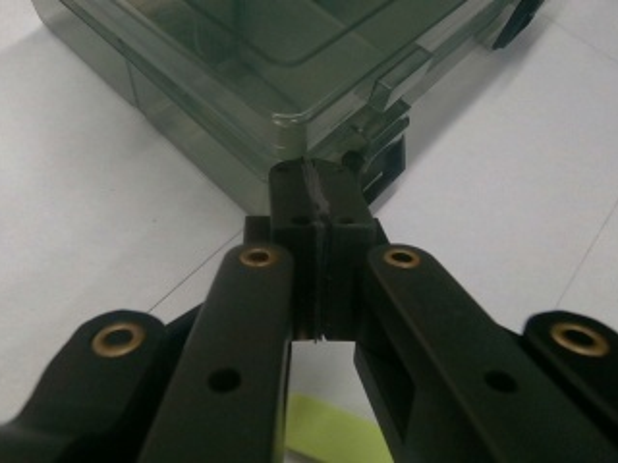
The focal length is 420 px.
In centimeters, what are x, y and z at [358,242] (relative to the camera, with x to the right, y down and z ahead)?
(0.9, 0.2, 8.3)

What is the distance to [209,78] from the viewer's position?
105mm

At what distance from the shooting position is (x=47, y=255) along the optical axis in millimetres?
119

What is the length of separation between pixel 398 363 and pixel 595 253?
0.12m

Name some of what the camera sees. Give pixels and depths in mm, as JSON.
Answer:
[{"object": "box", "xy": [275, 78], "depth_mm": 163}, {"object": "dark latch", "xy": [381, 164], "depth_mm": 135}, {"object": "yellow-green strip", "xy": [331, 435], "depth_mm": 104}]

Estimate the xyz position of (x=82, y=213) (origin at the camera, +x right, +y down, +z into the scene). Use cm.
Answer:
(-7.2, -0.6, 12.7)

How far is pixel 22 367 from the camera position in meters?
0.10

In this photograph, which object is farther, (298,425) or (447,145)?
(447,145)

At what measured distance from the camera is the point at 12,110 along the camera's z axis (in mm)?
138

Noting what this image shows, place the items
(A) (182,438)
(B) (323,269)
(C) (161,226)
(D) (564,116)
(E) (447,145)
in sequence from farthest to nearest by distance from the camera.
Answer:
(D) (564,116)
(E) (447,145)
(C) (161,226)
(B) (323,269)
(A) (182,438)

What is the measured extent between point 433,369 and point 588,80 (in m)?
0.21

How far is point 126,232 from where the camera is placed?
5.00 inches

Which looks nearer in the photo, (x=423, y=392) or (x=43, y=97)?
(x=423, y=392)

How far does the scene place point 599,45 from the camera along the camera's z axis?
0.719 feet

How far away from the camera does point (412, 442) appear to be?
0.214 feet

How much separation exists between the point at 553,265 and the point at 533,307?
2.0 cm

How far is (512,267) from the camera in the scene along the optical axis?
149mm

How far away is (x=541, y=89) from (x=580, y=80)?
0.03 m
